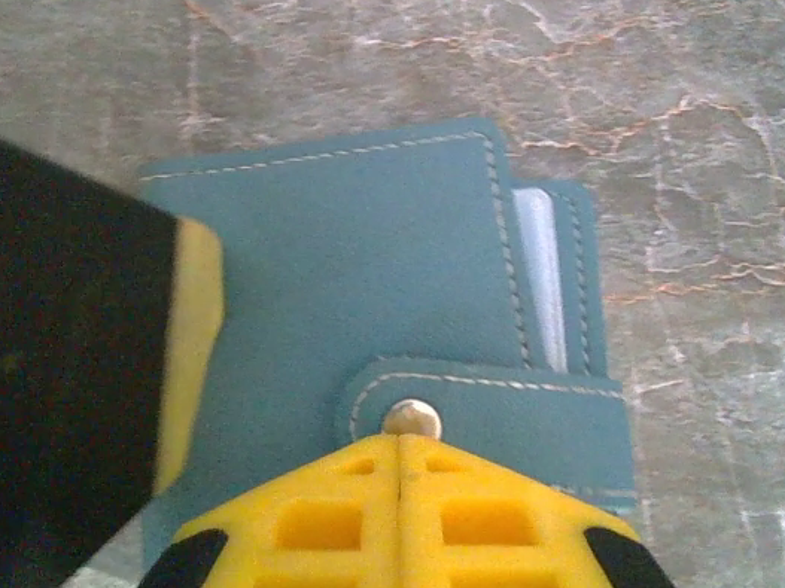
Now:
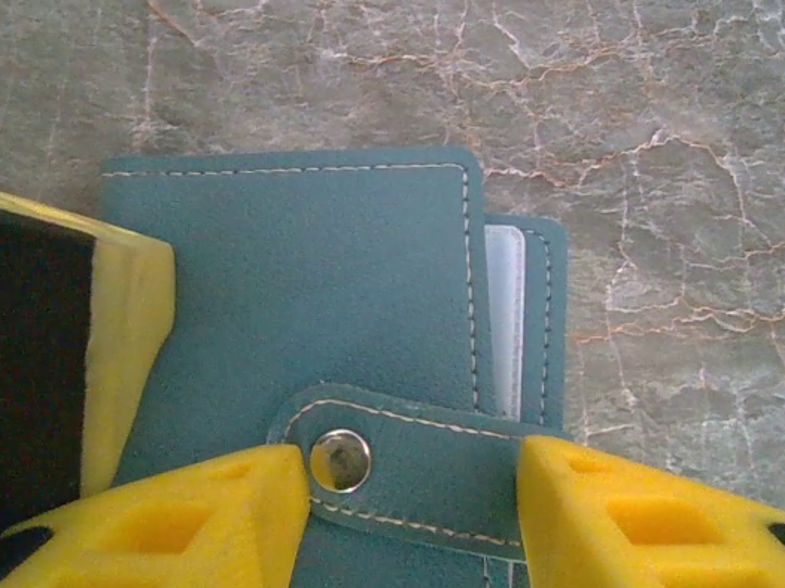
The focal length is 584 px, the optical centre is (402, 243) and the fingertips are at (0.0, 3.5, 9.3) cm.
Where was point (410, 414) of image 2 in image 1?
[471, 376]
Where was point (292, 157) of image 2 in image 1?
[322, 143]
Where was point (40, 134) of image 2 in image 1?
[93, 134]
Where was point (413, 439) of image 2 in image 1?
[476, 398]
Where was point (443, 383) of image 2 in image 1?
[491, 341]
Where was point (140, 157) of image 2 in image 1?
[183, 154]
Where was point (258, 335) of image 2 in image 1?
[311, 314]
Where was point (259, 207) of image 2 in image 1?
[299, 193]
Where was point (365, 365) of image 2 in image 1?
[416, 332]
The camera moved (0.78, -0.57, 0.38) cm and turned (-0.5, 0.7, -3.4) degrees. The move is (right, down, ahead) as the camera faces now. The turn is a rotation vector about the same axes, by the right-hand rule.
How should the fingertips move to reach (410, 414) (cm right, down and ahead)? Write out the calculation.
In image 1: (471, 376)
Lens distortion: small
Corrected for the turn = (471, 376) rotated by (0.5, -0.7, 3.4) degrees = (456, 374)
Disparity in x = 456 - 410 = 46 px
Pixels from centre = 456 - 402 = 54 px
Depth = (focal length * move right - pixels from centre * move ahead) / disparity = (584 * 0.78 - 54 * 0.38) / 46 = (455.52 - 20.52) / 46 = 435 / 46 = 9.5 cm
Right of the camera = (x - centre x) * depth / focal length = (410 - 402) * 9.5 / 584 = 0.1 cm
Down from the camera = (y - centre y) * depth / focal length = (414 - 243) * 9.5 / 584 = 2.8 cm
From the fingertips = (right, down, depth) - fingertips = (0.1, 2.8, 9.5) - (0.0, 3.5, 9.3) = (0.1, -0.7, 0.2) cm
Would closing now pinch that exact spot? yes
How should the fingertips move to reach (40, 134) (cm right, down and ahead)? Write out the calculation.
In image 1: (93, 134)
Lens distortion: small
Corrected for the turn = (93, 134) rotated by (0.5, -0.7, 3.4) degrees = (90, 109)
Disparity in x = 90 - 40 = 50 px
Pixels from centre = 90 - 402 = -312 px
Depth = (focal length * move right - pixels from centre * move ahead) / disparity = (584 * 0.78 - (-312) * 0.38) / 50 = (455.52 - (-118.56)) / 50 = 574.08 / 50 = 11.5 cm
Right of the camera = (x - centre x) * depth / focal length = (40 - 402) * 11.5 / 584 = -7.1 cm
Down from the camera = (y - centre y) * depth / focal length = (134 - 243) * 11.5 / 584 = -2.1 cm
From the fingertips = (right, down, depth) - fingertips = (-7.1, -2.1, 11.5) - (0.0, 3.5, 9.3) = (-7.1, -5.6, 2.2) cm
Would closing now pinch that exact spot? no
